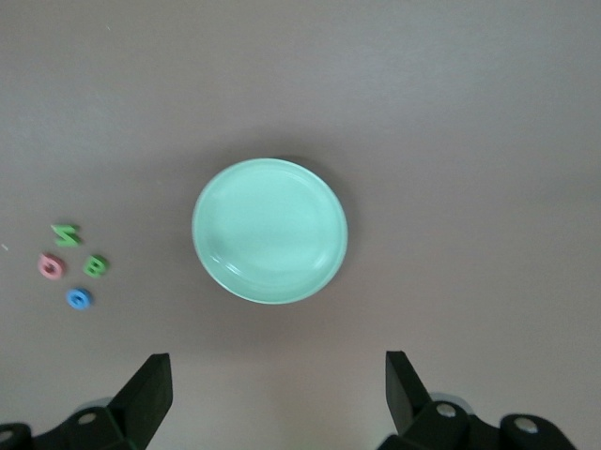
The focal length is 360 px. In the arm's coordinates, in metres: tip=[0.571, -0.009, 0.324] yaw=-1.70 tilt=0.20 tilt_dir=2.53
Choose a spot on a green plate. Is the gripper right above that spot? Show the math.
Green plate: at (269, 233)
Where the gripper would land: (314, 199)
Gap right in the image: about -0.060 m
Gap up in the image: about -0.048 m
Image right, in the arm's axes = (cos(yaw), sin(yaw)) = (cos(-1.70), sin(-1.70)) = (-0.129, -0.992)
Image up, in the arm's axes = (-sin(yaw), cos(yaw)) = (0.992, -0.129)
Move = gap right * image right + gap up * image up = -0.060 * (-0.129, -0.992) + (-0.048) * (0.992, -0.129) = (-0.040, 0.066) m
Goal = tip + move = (0.571, -0.009) + (-0.040, 0.066) = (0.531, 0.057) m
Length of the move = sqrt((-0.040)^2 + 0.066^2) = 0.077 m
Lined up (within 0.02 m)? 0.077 >= 0.02, so no
